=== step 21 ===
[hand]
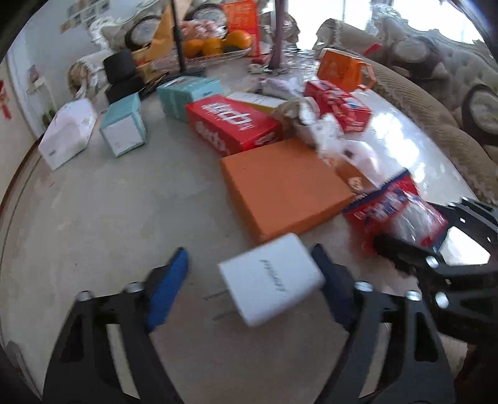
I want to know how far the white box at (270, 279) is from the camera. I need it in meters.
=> 0.084 meters
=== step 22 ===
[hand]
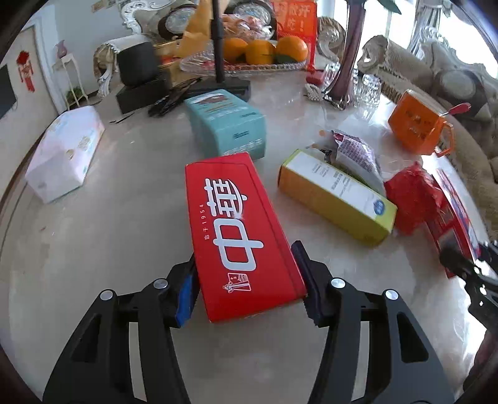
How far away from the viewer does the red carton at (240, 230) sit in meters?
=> 0.093 meters
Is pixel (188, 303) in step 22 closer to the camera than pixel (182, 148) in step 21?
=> Yes
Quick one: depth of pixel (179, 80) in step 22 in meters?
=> 0.321 meters
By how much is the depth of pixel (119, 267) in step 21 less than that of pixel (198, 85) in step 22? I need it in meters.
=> 0.155 meters
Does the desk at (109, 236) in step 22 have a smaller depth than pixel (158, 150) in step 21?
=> Yes
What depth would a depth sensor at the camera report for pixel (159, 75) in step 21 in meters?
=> 0.358 meters
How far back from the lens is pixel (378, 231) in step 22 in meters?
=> 0.111 meters
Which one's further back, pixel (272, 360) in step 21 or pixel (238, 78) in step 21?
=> Pixel (238, 78) in step 21
